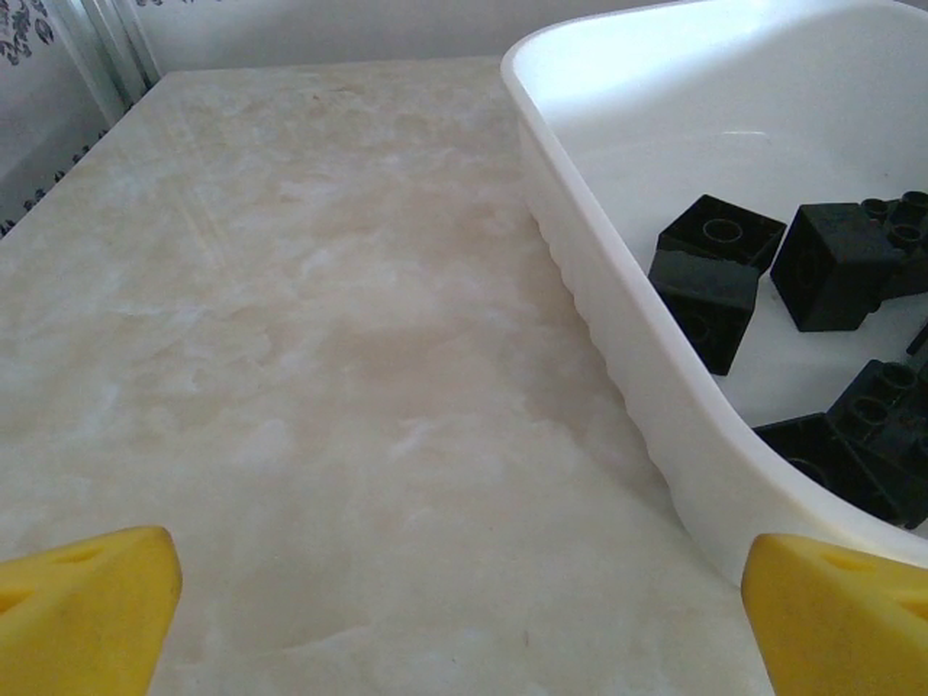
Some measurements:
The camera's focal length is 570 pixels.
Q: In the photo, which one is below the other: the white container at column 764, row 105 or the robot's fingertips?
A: the robot's fingertips
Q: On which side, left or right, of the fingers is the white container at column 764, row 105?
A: right
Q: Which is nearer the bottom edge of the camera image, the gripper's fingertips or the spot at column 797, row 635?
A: the spot at column 797, row 635
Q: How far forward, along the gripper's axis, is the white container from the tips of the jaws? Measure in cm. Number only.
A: 21.4
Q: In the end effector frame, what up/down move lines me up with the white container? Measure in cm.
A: up 6.0
